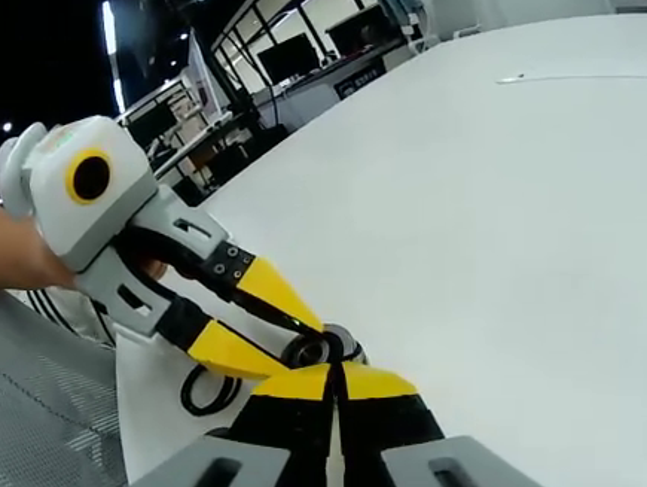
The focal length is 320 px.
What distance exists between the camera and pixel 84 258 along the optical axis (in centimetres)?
13.9

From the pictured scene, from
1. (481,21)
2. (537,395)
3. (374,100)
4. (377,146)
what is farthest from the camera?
(481,21)

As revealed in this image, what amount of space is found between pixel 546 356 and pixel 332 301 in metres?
0.131

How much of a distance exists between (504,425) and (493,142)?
23.8 cm

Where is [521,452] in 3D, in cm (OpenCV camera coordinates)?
(7.0, 7.7, 7.7)

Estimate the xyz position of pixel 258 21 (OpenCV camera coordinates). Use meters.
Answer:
(-0.990, -3.273, 3.773)

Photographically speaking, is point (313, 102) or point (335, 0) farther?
point (335, 0)

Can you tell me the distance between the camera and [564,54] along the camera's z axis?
0.321 m

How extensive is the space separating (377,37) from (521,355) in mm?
2588

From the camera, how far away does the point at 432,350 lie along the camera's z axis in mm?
135

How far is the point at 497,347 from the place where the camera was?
0.117 m

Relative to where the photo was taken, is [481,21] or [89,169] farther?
[481,21]

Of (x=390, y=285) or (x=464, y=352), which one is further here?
(x=390, y=285)

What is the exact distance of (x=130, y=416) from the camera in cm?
19.1

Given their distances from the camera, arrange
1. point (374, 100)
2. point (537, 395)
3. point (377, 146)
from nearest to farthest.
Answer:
point (537, 395) < point (377, 146) < point (374, 100)

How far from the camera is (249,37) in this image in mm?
4057

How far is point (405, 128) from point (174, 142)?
3.901 m

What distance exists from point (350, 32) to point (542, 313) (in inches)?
124.51

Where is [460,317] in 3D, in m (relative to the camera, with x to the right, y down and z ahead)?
(0.066, 0.037, 0.140)

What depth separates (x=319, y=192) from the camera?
13.67 inches

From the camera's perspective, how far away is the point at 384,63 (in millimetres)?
1966

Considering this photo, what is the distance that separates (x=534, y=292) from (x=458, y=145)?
191 mm

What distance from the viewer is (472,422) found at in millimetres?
99
